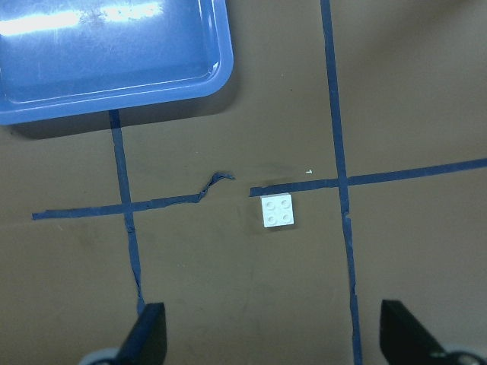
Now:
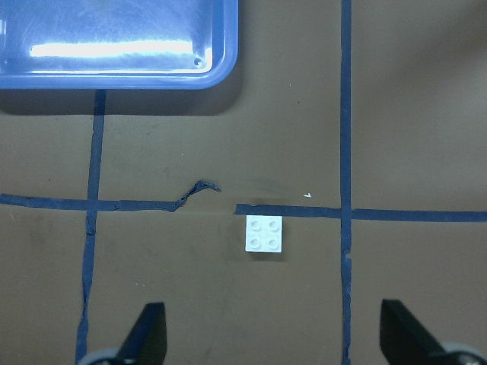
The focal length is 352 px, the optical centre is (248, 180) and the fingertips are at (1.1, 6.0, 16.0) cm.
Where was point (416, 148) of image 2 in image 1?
[398, 117]
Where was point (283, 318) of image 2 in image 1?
[301, 273]
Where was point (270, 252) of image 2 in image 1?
[284, 225]
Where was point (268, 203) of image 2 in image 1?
[277, 183]
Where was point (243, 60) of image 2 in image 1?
[237, 59]
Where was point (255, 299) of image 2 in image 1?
[276, 262]
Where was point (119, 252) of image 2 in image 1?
[159, 242]
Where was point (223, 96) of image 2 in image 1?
[224, 95]
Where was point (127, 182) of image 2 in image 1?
[153, 183]
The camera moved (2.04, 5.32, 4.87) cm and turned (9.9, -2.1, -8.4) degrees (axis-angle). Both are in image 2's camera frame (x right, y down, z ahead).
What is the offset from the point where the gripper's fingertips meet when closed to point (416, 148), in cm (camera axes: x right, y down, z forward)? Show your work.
In image 1: (398, 117)
Lens distortion: small
Without the rotation = (398, 117) rotated by (-9.9, 2.1, 8.4) degrees = (415, 201)
Disparity in y = 201 - 148 = 53 px
Pixels from centre = 201 - 180 = 21 px
Depth = (focal length * move down - pixels from centre * move ahead) / disparity = (352 * 5.32 - 21 * 4.87) / 53 = (1872.64 - 102.27) / 53 = 1770.37 / 53 = 33.4 cm
Right of the camera = (x - centre x) * depth / focal length = (416 - 248) * 33.4 / 352 = 15.9 cm
Down from the camera = (y - centre y) * depth / focal length = (148 - 180) * 33.4 / 352 = -3.0 cm
Offset = (right, down, depth) - fingertips = (15.9, -3.0, 33.4) - (1.1, 6.0, 16.0) = (14.8, -9.0, 17.4) cm
If I closed now, would that point be between the fingertips? no
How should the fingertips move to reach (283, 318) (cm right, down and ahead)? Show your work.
In image 1: (301, 273)
Lens distortion: small
Without the rotation = (301, 273) rotated by (-9.9, 2.1, 8.4) degrees = (298, 351)
Disparity in y = 351 - 318 = 33 px
Pixels from centre = 351 - 180 = 171 px
Depth = (focal length * move down - pixels from centre * move ahead) / disparity = (352 * 5.32 - 171 * 4.87) / 33 = (1872.64 - 832.77) / 33 = 1039.87 / 33 = 31.5 cm
Right of the camera ≈ 3.2 cm
Down from the camera ≈ 12.5 cm
Offset = (right, down, depth) - fingertips = (3.2, 12.5, 31.5) - (1.1, 6.0, 16.0) = (2.1, 6.5, 15.5) cm
If I closed now, would that point be between the fingertips? no
